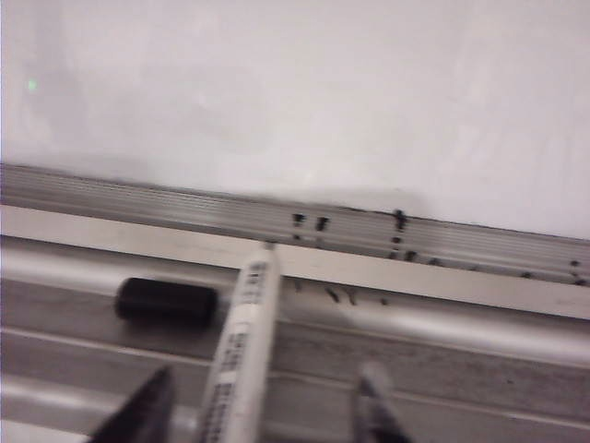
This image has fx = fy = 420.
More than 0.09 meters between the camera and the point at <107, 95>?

Yes

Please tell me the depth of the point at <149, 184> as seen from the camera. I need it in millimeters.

Around 171 millimeters

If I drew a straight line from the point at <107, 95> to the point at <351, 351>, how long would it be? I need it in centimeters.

Around 12.8 centimeters

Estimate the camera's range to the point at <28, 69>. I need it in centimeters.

Around 15.1 centimeters

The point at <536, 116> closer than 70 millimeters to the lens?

No

